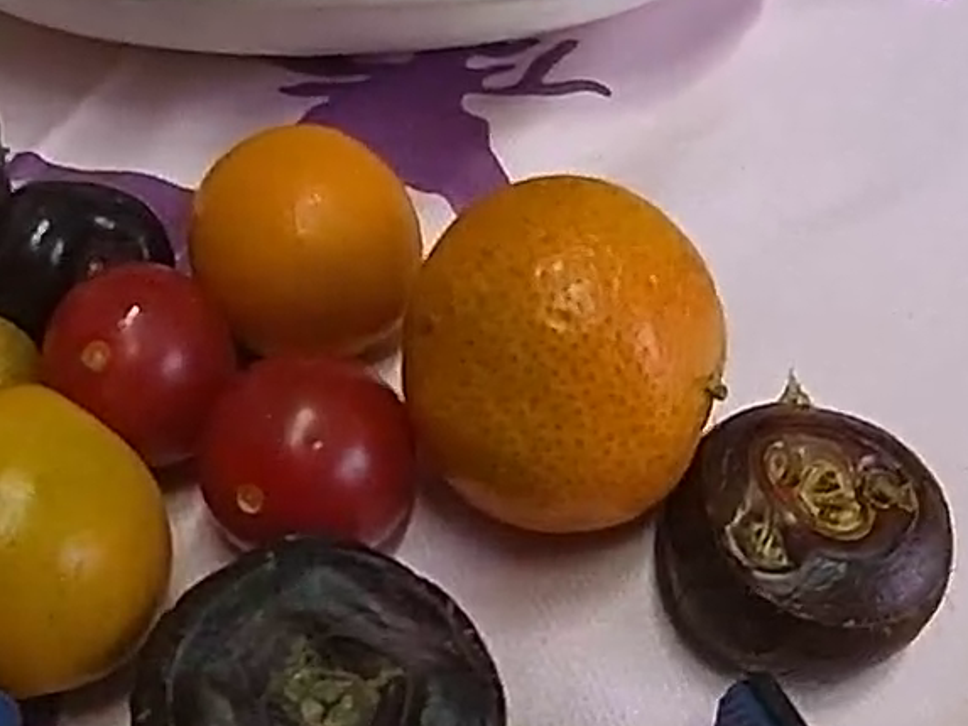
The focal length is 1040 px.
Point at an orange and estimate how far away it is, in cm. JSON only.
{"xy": [566, 318], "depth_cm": 12.2}
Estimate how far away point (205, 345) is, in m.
0.139
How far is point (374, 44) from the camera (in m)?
0.197
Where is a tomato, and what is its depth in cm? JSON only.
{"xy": [303, 446], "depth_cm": 12.8}
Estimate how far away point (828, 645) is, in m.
0.121
